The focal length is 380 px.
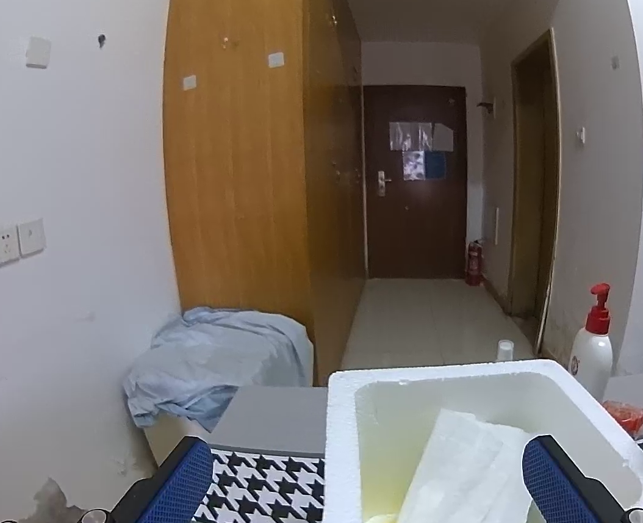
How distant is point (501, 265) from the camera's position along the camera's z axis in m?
2.885

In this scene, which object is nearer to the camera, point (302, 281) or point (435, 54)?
point (302, 281)

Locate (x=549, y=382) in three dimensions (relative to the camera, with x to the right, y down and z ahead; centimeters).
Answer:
(16.1, 8.1, 22.1)

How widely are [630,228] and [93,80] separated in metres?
1.974

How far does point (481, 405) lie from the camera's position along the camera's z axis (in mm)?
241

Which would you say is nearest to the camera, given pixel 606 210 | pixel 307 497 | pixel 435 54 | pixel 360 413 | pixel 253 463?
pixel 360 413

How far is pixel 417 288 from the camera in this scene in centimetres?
352.5

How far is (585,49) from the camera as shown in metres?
1.267

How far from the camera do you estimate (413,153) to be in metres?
3.620

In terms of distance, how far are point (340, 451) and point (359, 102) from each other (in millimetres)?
3586

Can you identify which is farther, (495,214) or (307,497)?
(495,214)

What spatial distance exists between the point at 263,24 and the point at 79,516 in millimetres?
1763

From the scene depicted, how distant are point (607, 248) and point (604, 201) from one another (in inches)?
8.34

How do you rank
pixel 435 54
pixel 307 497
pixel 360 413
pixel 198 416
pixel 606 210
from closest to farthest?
1. pixel 360 413
2. pixel 307 497
3. pixel 198 416
4. pixel 606 210
5. pixel 435 54

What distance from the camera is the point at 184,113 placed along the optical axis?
53.67 inches

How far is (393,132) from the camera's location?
361.8 cm

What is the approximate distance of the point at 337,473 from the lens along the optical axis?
15.8 cm

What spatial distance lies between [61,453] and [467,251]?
370.9 centimetres

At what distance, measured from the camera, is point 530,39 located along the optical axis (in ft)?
6.346

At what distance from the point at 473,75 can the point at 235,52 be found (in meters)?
2.978

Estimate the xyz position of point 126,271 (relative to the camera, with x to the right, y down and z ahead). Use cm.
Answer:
(-68.5, 1.0, 119.6)

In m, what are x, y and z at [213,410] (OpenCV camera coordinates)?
(-0.329, 0.425, 1.017)

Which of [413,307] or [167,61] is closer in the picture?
[167,61]
